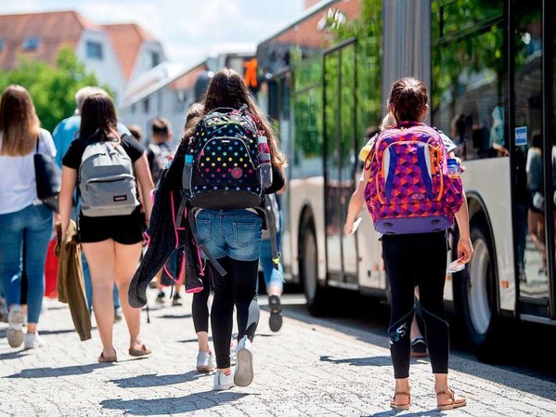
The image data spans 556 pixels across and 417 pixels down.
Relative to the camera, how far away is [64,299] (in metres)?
13.8

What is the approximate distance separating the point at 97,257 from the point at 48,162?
6.63 feet

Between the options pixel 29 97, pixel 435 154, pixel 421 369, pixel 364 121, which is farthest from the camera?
pixel 364 121

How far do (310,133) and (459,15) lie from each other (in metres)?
6.39

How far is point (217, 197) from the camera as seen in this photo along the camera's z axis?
1041cm

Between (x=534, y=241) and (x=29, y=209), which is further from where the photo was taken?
(x=29, y=209)

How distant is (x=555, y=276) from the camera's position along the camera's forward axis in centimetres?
1209

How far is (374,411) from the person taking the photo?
9.37 meters

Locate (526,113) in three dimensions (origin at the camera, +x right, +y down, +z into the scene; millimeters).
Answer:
(1704, -649, 12724)

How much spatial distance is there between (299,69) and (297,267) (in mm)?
2300

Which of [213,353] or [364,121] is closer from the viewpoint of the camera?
[213,353]

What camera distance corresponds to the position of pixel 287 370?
39.9 feet

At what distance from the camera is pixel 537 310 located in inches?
491

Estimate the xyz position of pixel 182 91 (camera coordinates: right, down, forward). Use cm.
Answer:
(-173, -212, 3366)

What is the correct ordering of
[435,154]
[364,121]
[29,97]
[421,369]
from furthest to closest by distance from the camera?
[364,121] → [29,97] → [421,369] → [435,154]

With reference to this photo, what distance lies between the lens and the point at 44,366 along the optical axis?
43.0 ft

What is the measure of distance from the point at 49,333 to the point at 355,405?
7230mm

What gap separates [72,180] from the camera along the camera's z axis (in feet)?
43.1

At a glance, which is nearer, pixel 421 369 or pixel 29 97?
pixel 421 369

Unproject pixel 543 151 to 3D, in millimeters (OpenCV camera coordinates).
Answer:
(1756, -374, 12284)

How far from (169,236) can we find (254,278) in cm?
79

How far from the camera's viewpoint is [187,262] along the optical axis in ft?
36.6

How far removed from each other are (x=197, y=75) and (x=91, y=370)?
18294 millimetres
